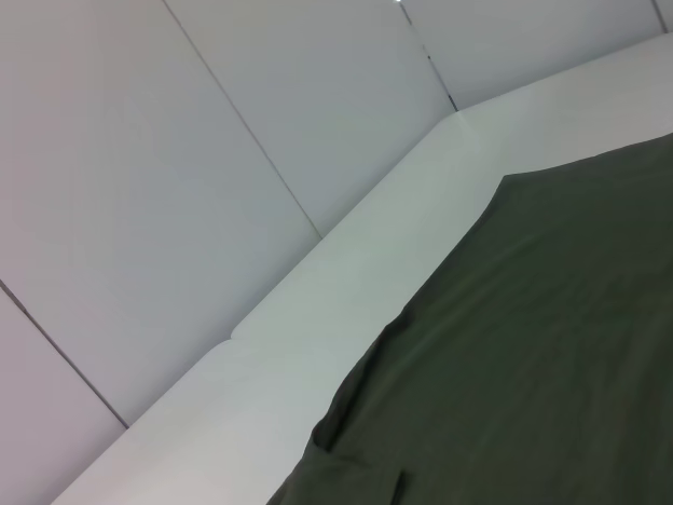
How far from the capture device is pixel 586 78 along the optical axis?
903 mm

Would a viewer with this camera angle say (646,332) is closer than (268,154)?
Yes

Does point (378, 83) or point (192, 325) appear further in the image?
point (378, 83)

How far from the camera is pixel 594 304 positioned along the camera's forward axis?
45.4 centimetres

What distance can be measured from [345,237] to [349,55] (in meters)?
0.322

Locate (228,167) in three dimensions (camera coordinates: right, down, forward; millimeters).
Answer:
(-149, -117, 901)

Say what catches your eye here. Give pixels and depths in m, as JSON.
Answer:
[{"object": "shirt", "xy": [551, 347], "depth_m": 0.440}]

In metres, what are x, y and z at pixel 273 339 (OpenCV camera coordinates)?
(-0.072, 0.100, 0.749)

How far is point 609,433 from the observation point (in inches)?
13.78

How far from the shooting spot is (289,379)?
2.086ft

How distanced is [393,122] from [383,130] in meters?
0.026

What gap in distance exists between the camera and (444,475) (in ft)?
1.292

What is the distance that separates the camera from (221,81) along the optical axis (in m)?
0.900

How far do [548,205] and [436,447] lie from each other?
30.5cm

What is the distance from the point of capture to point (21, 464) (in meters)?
0.723

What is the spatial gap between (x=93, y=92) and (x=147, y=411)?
0.386 m

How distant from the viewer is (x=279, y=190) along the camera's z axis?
95.4 centimetres

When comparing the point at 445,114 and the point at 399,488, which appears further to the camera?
the point at 445,114
